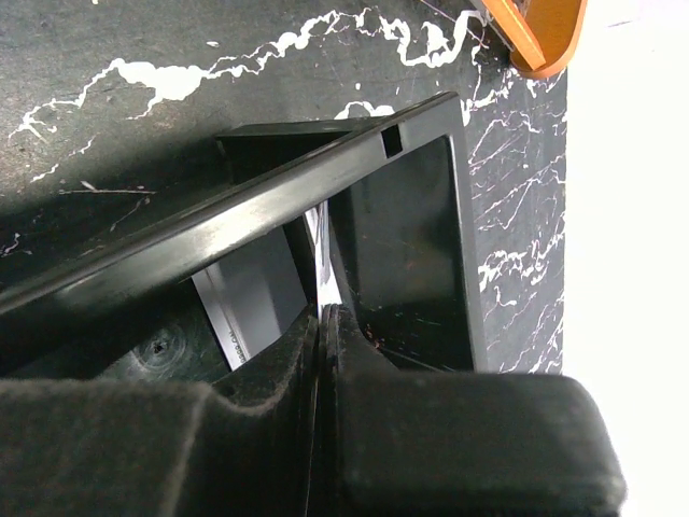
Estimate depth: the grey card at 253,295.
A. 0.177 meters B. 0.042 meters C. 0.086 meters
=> A
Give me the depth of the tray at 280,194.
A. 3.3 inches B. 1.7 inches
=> A
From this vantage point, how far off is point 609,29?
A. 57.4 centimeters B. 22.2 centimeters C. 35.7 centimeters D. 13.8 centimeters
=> C
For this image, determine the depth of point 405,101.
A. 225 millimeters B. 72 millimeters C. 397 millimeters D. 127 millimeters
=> A
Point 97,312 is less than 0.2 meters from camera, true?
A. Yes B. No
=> A
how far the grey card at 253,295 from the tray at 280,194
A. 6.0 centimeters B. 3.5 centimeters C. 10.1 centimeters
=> C
